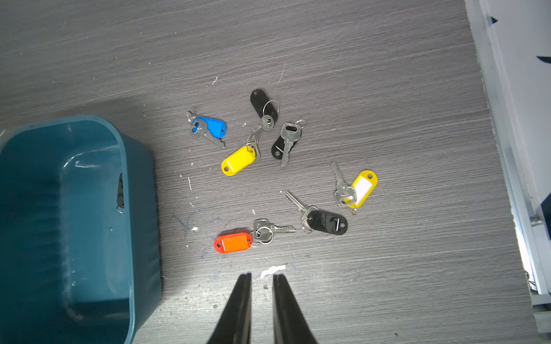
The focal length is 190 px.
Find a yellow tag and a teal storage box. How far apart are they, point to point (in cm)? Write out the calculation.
Yellow tag: at (244, 156), depth ≈ 25.0 cm
Teal storage box: at (81, 271), depth ≈ 26.3 cm
Offset in the image plane ≈ 26.6 cm
Depth offset = 26.3 − 25.0 = 1.3 cm
Distance = √(offset in the image plane² + depth offset²) = √(26.6² + 1.3²) = 26.6 cm
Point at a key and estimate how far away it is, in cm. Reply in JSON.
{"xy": [345, 194], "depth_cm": 23.7}
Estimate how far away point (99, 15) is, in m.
0.302
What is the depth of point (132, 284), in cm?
19.1
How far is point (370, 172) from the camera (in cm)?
23.8
